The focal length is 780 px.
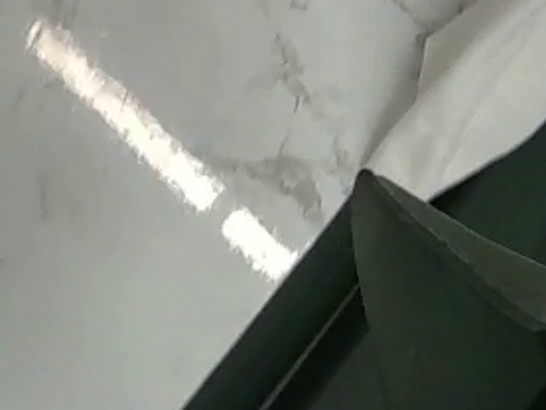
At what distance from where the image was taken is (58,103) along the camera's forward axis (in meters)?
0.23

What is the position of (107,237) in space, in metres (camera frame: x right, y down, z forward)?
(-0.051, 0.010, 0.236)

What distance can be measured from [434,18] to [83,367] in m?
0.17

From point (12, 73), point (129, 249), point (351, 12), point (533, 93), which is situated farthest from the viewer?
point (533, 93)

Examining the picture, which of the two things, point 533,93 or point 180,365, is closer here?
point 180,365

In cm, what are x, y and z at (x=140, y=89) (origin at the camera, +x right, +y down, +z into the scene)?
(-4.1, -3.6, 23.6)

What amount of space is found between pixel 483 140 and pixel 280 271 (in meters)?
0.09

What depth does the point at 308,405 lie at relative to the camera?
0.27 m

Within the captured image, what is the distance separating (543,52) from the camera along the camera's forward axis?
0.28 metres

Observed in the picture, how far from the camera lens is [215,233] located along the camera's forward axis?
252 millimetres

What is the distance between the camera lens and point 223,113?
0.817 ft

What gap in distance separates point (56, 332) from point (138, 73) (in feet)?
0.27

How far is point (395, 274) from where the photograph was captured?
13.1cm

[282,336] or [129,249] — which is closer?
[129,249]

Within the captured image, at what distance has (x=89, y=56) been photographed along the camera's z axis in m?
0.23

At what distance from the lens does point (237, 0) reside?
247 millimetres

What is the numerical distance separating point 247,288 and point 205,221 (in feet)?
0.09

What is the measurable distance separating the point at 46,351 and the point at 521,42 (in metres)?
0.19

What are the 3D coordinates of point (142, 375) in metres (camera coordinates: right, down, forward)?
(-0.041, 0.053, 0.246)

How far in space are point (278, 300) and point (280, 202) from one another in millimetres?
33

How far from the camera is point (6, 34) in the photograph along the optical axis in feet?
0.71

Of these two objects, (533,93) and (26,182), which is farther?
(533,93)

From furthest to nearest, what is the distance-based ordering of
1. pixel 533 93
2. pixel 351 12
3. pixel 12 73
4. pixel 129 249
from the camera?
pixel 533 93 → pixel 351 12 → pixel 129 249 → pixel 12 73
